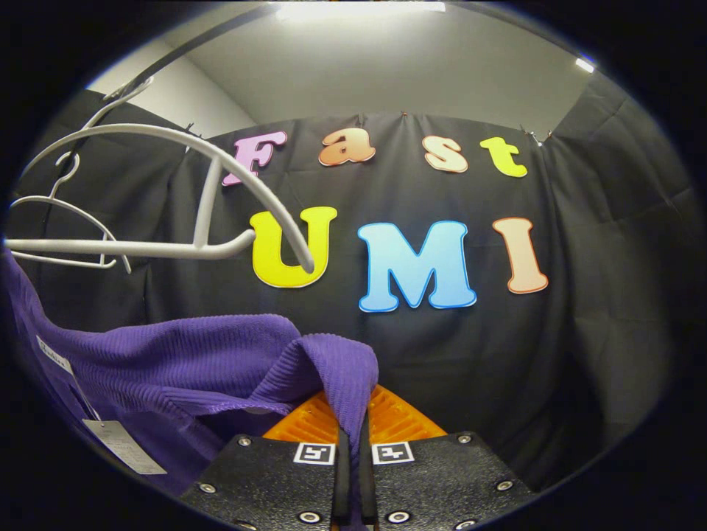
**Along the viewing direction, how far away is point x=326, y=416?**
It's roughly 9.4 cm from the lens.

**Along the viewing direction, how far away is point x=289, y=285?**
It's roughly 69.0 cm from the lens.

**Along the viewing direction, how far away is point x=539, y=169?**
It's roughly 72.7 cm from the lens.

